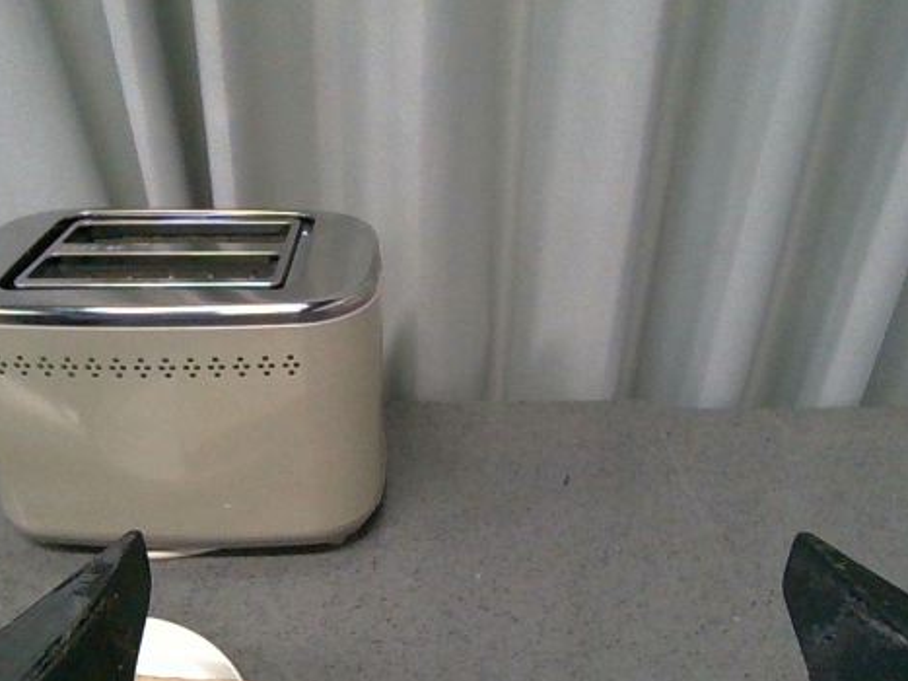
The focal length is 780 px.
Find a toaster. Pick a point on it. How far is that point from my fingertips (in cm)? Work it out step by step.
Where the fingertips would meet: at (448, 553), depth ~ 10.0 cm
Toaster: at (168, 368), depth ~ 41.9 cm
Ahead = object depth - fingertip depth = 41.9 - 10.0 = 31.9 cm
Right of the fingertips ~ -12.7 cm
Down from the fingertips ~ -2.8 cm
Straight-line distance = sqrt(ahead**2 + right**2 + down**2) = sqrt(31.9**2 + (-12.7)**2 + (-2.8)**2) = 34.4 cm
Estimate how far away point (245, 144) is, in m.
0.574
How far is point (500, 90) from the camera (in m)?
0.566
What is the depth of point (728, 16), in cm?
53.7
